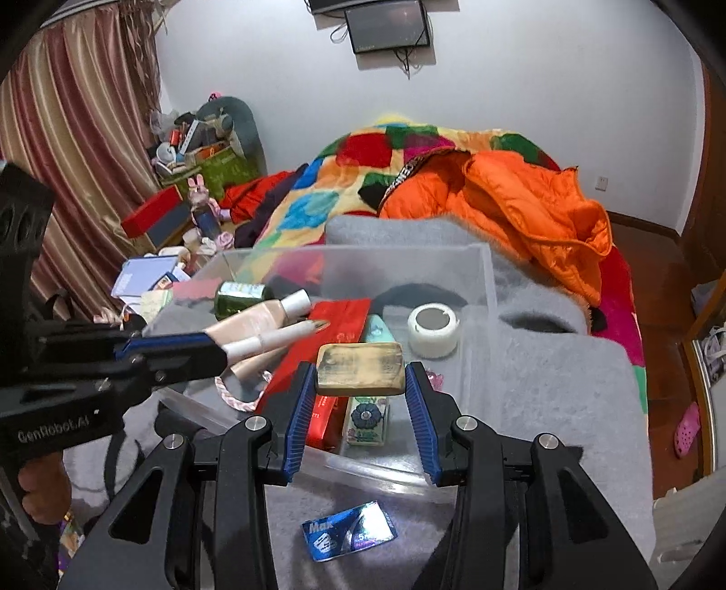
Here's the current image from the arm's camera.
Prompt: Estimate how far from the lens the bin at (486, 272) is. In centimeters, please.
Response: 15.9 centimeters

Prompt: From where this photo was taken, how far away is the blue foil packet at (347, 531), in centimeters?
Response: 11.8 centimeters

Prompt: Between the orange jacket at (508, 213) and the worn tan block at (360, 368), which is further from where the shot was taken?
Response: The orange jacket

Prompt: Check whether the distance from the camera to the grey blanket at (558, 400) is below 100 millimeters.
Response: No

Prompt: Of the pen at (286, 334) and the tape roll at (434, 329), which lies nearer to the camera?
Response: The pen

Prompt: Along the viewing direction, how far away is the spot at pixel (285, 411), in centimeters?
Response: 8.4 centimeters

